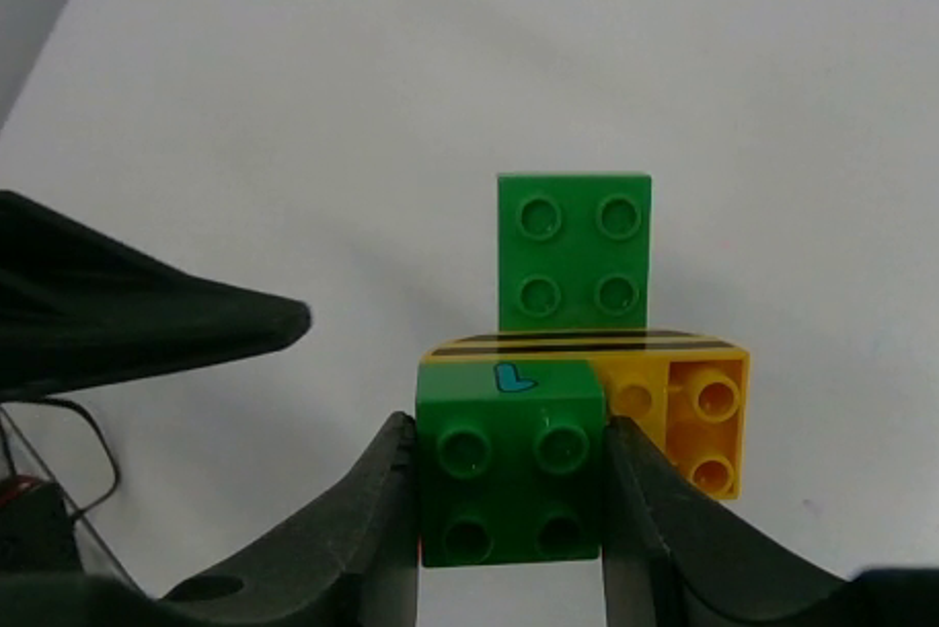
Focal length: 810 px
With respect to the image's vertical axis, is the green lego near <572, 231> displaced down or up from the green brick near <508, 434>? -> Up.
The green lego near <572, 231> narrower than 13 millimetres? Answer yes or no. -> No.
